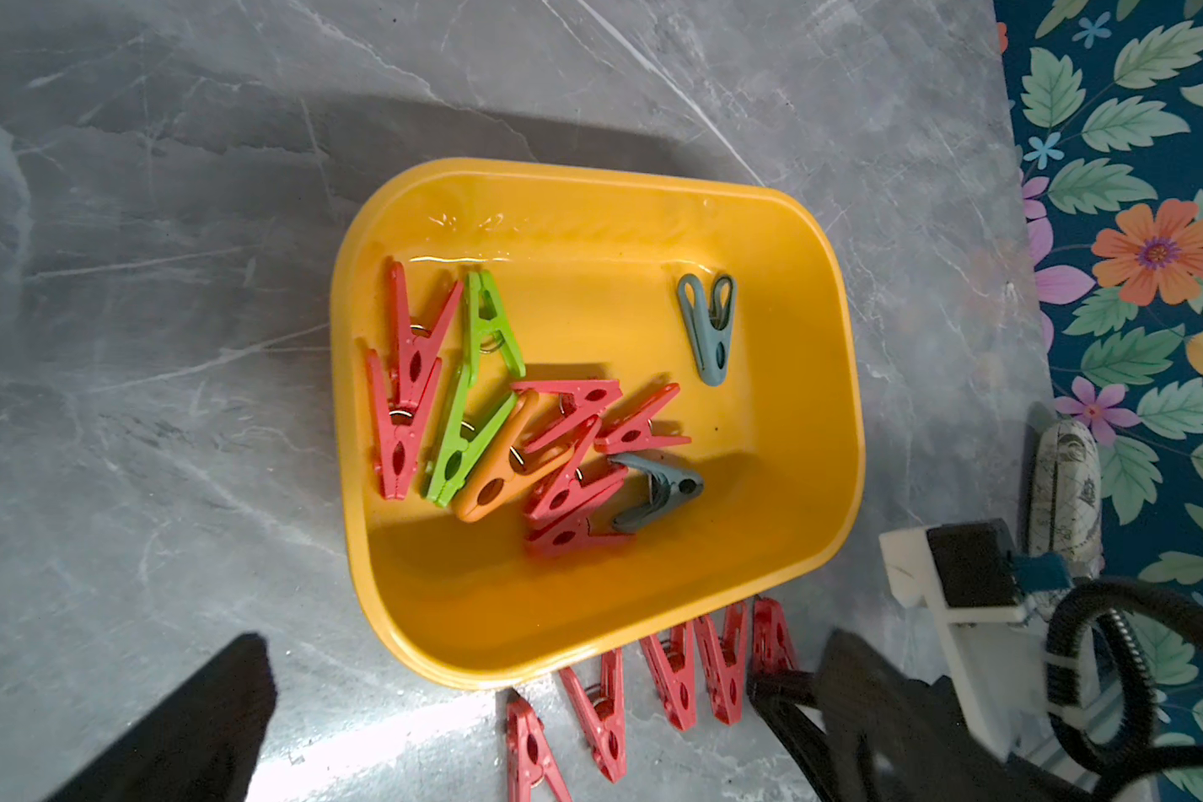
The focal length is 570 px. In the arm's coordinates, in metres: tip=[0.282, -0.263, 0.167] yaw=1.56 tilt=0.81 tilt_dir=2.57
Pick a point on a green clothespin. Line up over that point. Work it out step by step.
Green clothespin: at (457, 452)
Where the gripper would land: (372, 544)
Gap right in the image ≈ 0.032 m
Gap up in the image ≈ 0.033 m
Image right, in the arm's axes = (cos(yaw), sin(yaw)) = (cos(1.56), sin(1.56)) = (0.011, 1.000)
Image up, in the arm's axes = (-sin(yaw), cos(yaw)) = (-1.000, 0.011)
Move = gap right * image right + gap up * image up = 0.032 * (0.011, 1.000) + 0.033 * (-1.000, 0.011) = (-0.033, 0.032) m
New position = tip + move = (0.282, -0.263) + (-0.033, 0.032) = (0.249, -0.231) m
Length of the move = sqrt((-0.033)^2 + 0.032^2) = 0.046 m
Lined up already (within 0.02 m)? 0.046 >= 0.02, so no
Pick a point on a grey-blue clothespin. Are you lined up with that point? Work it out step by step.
Grey-blue clothespin: at (710, 322)
Where the gripper would land: (372, 544)
Gap right in the image ≈ 0.170 m
Gap up in the image ≈ 0.099 m
Image right, in the arm's axes = (cos(yaw), sin(yaw)) = (cos(1.56), sin(1.56)) = (0.011, 1.000)
Image up, in the arm's axes = (-sin(yaw), cos(yaw)) = (-1.000, 0.011)
Move = gap right * image right + gap up * image up = 0.170 * (0.011, 1.000) + 0.099 * (-1.000, 0.011) = (-0.097, 0.171) m
New position = tip + move = (0.282, -0.263) + (-0.097, 0.171) = (0.185, -0.092) m
Length of the move = sqrt((-0.097)^2 + 0.171^2) = 0.197 m
Lined up (within 0.02 m)? 0.197 >= 0.02, so no
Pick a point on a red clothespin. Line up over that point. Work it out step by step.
Red clothespin: at (535, 768)
Where the gripper would land: (372, 544)
Gap right in the image ≈ 0.072 m
Gap up in the image ≈ -0.089 m
Image right, in the arm's axes = (cos(yaw), sin(yaw)) = (cos(1.56), sin(1.56)) = (0.011, 1.000)
Image up, in the arm's axes = (-sin(yaw), cos(yaw)) = (-1.000, 0.011)
Move = gap right * image right + gap up * image up = 0.072 * (0.011, 1.000) + (-0.089) * (-1.000, 0.011) = (0.090, 0.071) m
New position = tip + move = (0.282, -0.263) + (0.090, 0.071) = (0.372, -0.192) m
Length of the move = sqrt(0.090^2 + 0.071^2) = 0.115 m
Lined up already (within 0.02 m)? 0.115 >= 0.02, so no
